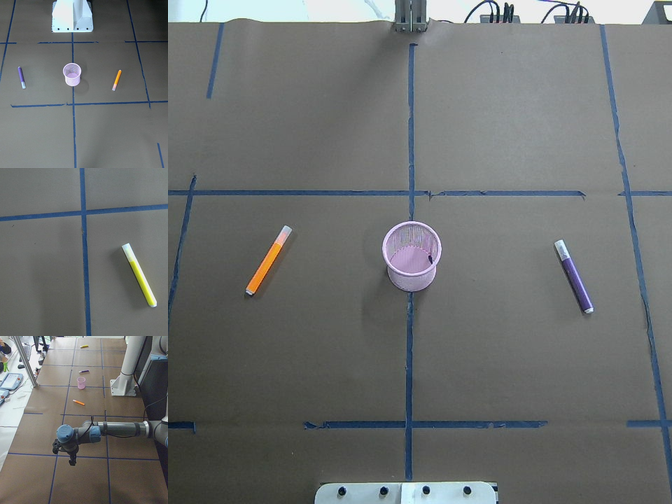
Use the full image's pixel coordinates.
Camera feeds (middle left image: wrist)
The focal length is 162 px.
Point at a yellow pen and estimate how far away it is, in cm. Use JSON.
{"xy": [139, 275], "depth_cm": 31.6}
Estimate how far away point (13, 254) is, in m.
0.358
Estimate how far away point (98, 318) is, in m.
0.333
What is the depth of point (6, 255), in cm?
35.9
